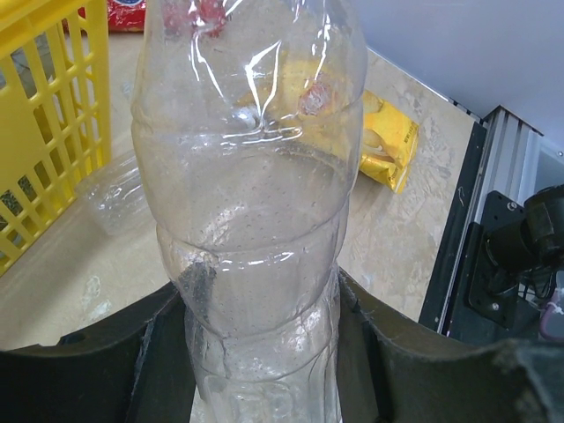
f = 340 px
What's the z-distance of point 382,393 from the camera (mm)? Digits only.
66
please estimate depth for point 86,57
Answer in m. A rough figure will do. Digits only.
0.23
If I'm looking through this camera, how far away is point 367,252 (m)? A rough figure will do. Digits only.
0.43
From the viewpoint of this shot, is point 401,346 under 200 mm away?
Yes
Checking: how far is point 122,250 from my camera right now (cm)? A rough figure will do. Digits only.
35
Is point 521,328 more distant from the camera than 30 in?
No
